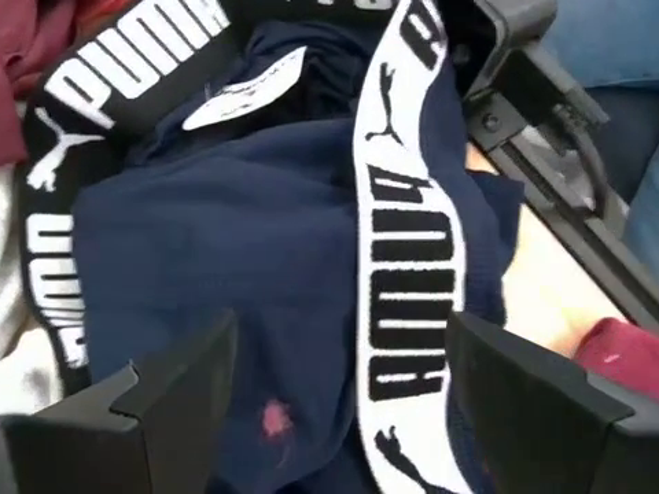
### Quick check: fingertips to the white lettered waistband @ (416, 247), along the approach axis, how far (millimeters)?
~24 millimeters

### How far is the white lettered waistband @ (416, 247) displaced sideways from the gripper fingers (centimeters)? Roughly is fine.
right by 2 centimeters

